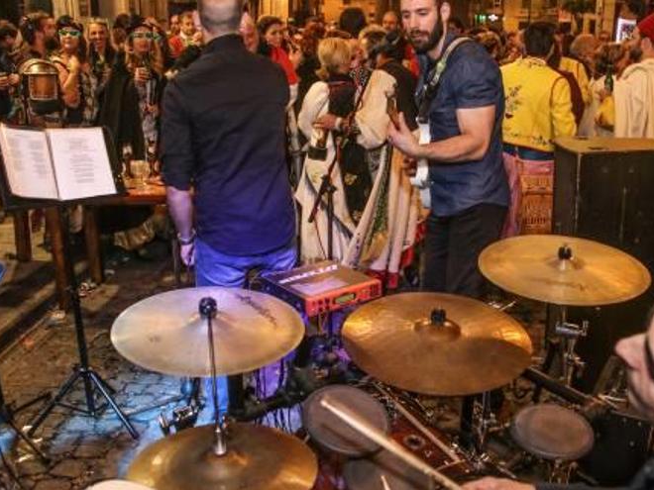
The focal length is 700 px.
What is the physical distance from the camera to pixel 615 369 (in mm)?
2949

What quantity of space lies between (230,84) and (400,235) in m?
2.59

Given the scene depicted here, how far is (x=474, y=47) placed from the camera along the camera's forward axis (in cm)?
332

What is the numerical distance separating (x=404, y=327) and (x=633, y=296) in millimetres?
902

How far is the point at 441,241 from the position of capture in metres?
3.68

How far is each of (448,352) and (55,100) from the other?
4.30m

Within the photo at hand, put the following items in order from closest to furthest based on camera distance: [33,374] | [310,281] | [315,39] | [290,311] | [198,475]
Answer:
1. [198,475]
2. [290,311]
3. [310,281]
4. [33,374]
5. [315,39]

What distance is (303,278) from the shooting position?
3.22m

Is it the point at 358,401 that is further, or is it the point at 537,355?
the point at 537,355

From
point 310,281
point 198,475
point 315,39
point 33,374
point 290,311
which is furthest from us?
point 315,39

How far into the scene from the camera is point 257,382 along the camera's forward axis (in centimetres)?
362

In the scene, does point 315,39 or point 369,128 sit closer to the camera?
point 369,128

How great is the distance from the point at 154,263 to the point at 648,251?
4.16m

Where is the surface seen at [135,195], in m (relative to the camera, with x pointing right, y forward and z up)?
(-1.29, 4.77, 0.33)

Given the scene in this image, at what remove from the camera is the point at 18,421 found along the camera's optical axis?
12.7ft

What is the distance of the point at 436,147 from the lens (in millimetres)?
3275

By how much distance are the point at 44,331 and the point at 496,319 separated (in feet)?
11.8

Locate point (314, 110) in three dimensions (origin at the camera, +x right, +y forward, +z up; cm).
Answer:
(-9, 533, 102)

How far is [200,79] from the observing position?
3.05m

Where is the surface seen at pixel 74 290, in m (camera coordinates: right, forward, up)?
(-1.34, 3.79, -0.24)

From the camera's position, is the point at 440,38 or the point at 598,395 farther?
the point at 440,38

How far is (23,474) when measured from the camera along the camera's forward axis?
3.44 m

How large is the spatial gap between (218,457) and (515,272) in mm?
1435
